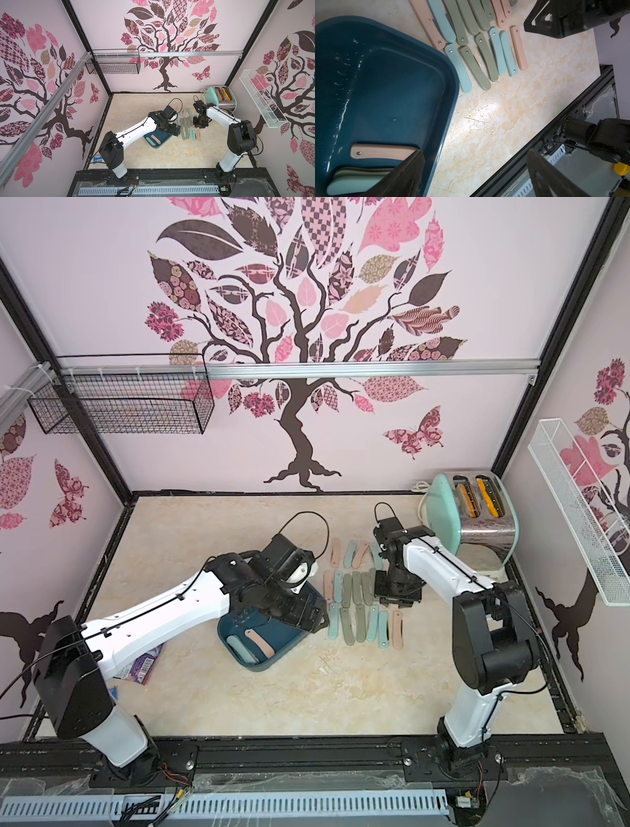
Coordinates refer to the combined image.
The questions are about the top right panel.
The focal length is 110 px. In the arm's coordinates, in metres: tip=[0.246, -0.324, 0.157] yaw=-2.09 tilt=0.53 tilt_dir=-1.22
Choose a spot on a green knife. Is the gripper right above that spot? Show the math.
Green knife: pixel (363, 171)
Spot straight below the gripper: (449, 117)
Offset right in the picture: about -0.140 m
Offset up in the picture: about -0.066 m
Picture right, in the arm's axes = (cos(yaw), sin(yaw)) = (cos(-2.09), sin(-2.09)) = (-0.496, -0.868)
Picture up, in the arm's axes = (-sin(yaw), cos(yaw)) = (0.868, -0.496)
Move = offset right * picture right + offset up * picture up = -0.140 * (-0.496, -0.868) + (-0.066) * (0.868, -0.496) = (0.012, 0.154) m
Goal = tip + move = (0.246, -0.324) + (0.012, 0.154) = (0.258, -0.170) m
Length of the move = sqrt(0.012^2 + 0.154^2) = 0.154 m
Lined up (within 0.02 m)? 0.154 >= 0.02, so no
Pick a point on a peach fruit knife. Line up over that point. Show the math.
Peach fruit knife: pixel (383, 152)
Spot straight below the gripper: (449, 117)
Offset right in the picture: about -0.112 m
Offset up in the picture: about -0.043 m
Picture right, in the arm's axes = (cos(yaw), sin(yaw)) = (cos(-2.09), sin(-2.09)) = (-0.496, -0.868)
Picture up, in the arm's axes = (-sin(yaw), cos(yaw)) = (0.868, -0.496)
Move = offset right * picture right + offset up * picture up = -0.112 * (-0.496, -0.868) + (-0.043) * (0.868, -0.496) = (0.018, 0.119) m
Goal = tip + move = (0.246, -0.324) + (0.018, 0.119) = (0.264, -0.205) m
Length of the move = sqrt(0.018^2 + 0.119^2) = 0.120 m
Already lined up (within 0.02 m)? 0.120 >= 0.02, so no
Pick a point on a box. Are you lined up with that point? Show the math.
Box: pixel (391, 102)
Spot straight below the gripper: (449, 117)
Offset right in the picture: about -0.097 m
Offset up in the picture: about 0.035 m
Picture right, in the arm's axes = (cos(yaw), sin(yaw)) = (cos(-2.09), sin(-2.09)) = (-0.496, -0.868)
Picture up, in the arm's axes = (-sin(yaw), cos(yaw)) = (0.868, -0.496)
Move = offset right * picture right + offset up * picture up = -0.097 * (-0.496, -0.868) + 0.035 * (0.868, -0.496) = (0.078, 0.067) m
Goal = tip + move = (0.246, -0.324) + (0.078, 0.067) = (0.324, -0.257) m
Length of the move = sqrt(0.078^2 + 0.067^2) = 0.103 m
Lined up (within 0.02 m)? 0.103 >= 0.02, so no
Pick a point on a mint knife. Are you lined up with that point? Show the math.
Mint knife: pixel (354, 185)
Spot straight below the gripper: (449, 117)
Offset right in the picture: about -0.142 m
Offset up in the picture: about -0.073 m
Picture right, in the arm's axes = (cos(yaw), sin(yaw)) = (cos(-2.09), sin(-2.09)) = (-0.496, -0.868)
Picture up, in the arm's axes = (-sin(yaw), cos(yaw)) = (0.868, -0.496)
Move = offset right * picture right + offset up * picture up = -0.142 * (-0.496, -0.868) + (-0.073) * (0.868, -0.496) = (0.007, 0.159) m
Goal = tip + move = (0.246, -0.324) + (0.007, 0.159) = (0.253, -0.165) m
Length of the move = sqrt(0.007^2 + 0.159^2) = 0.159 m
Lined up (within 0.02 m)? 0.159 >= 0.02, so no
